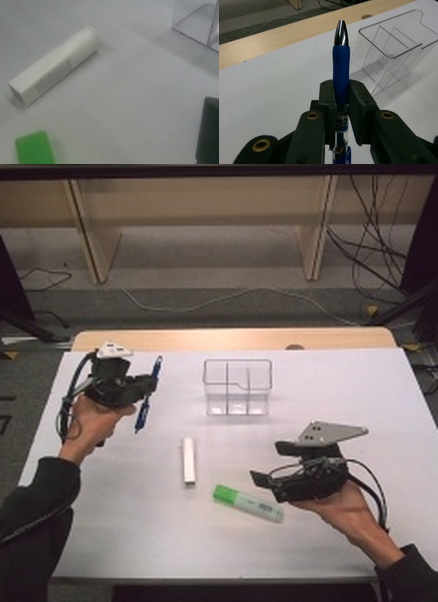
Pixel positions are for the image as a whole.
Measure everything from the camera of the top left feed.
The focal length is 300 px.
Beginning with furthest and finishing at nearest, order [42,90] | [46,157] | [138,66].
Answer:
[138,66]
[42,90]
[46,157]

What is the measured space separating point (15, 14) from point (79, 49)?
12.2 centimetres

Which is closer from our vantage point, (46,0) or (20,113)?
(20,113)

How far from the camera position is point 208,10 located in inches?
10.10

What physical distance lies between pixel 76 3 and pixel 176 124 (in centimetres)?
19.1

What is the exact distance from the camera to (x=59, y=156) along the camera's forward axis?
0.693ft

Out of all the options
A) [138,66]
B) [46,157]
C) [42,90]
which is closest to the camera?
[46,157]

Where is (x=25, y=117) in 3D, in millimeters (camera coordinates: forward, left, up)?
(236, 68, -29)

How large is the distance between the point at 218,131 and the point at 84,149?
134 millimetres

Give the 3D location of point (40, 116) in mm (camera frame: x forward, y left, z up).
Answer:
(236, 56, -28)

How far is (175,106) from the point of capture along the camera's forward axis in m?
0.24

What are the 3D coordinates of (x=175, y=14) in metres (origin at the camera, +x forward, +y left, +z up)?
(0.288, -0.059, 0.062)

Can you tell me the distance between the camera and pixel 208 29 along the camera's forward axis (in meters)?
0.27

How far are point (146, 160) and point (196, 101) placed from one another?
0.07m

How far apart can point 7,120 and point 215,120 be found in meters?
0.18

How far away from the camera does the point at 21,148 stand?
200 mm

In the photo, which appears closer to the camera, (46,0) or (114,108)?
(114,108)

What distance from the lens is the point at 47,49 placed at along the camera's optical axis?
0.960ft

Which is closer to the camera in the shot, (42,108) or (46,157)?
(46,157)

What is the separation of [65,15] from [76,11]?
0.53 inches

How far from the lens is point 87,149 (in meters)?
0.21

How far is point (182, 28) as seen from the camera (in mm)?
292

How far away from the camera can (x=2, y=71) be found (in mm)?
275
